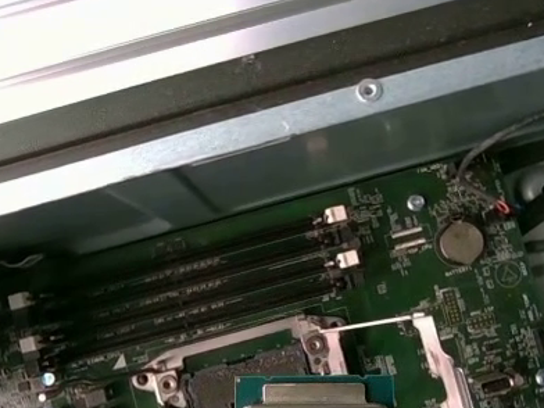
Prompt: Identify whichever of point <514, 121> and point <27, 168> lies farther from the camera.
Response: point <514, 121>

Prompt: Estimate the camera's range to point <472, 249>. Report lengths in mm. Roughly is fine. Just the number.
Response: 250

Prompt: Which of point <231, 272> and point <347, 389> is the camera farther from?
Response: point <231, 272>

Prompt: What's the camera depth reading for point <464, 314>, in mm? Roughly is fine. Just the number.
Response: 252

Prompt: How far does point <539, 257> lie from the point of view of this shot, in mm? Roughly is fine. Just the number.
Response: 269

